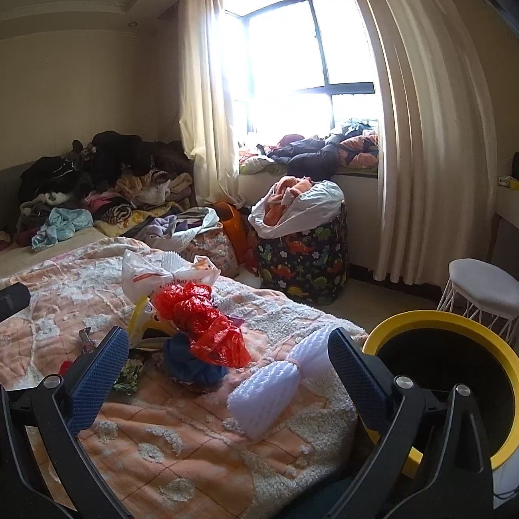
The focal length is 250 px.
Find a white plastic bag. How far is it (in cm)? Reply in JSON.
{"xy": [143, 278], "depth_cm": 32.8}
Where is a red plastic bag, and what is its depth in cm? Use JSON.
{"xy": [216, 339], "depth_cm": 23.4}
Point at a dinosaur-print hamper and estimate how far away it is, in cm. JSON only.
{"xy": [305, 265], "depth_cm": 114.4}
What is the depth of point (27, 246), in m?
1.049
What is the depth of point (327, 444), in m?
0.175
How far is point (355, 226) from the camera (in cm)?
127.1
